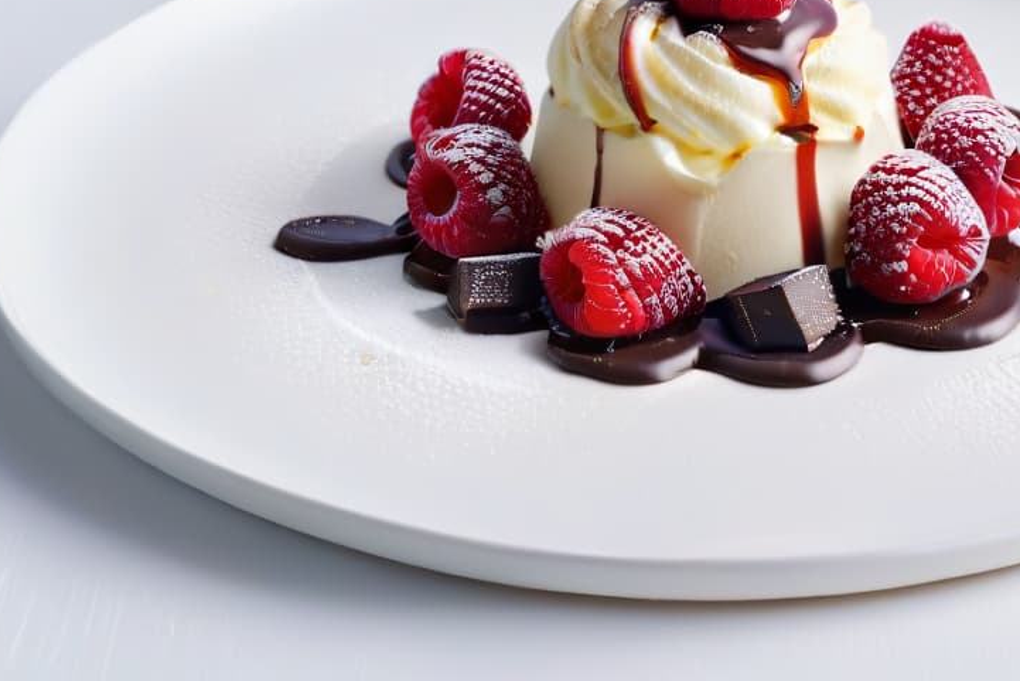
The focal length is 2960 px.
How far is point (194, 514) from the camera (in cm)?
47.1
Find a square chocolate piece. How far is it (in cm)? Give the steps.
Position in the image: (784, 310)
Edge pixels: (729, 323), (836, 300)
Apparent size = sqrt((836 - 729)^2 + (323 - 300)^2) = 109 px
Actual size: about 1.9 cm
Distance = focal length * actual size / apparent size = 2960 * 1.9 / 109 = 51.6 cm
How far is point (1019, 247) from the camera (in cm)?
53.5
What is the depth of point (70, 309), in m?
0.504
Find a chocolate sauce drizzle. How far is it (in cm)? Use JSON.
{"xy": [709, 339], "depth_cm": 50.4}
